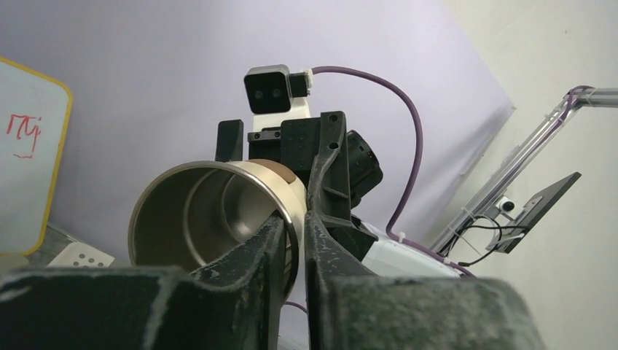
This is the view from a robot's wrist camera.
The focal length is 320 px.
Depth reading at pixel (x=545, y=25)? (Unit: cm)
around 80.9cm

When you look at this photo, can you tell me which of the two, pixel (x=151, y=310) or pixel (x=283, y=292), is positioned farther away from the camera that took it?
pixel (x=283, y=292)

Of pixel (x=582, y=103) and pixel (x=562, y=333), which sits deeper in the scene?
pixel (x=562, y=333)

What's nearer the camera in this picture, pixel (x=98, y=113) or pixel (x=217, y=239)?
pixel (x=217, y=239)

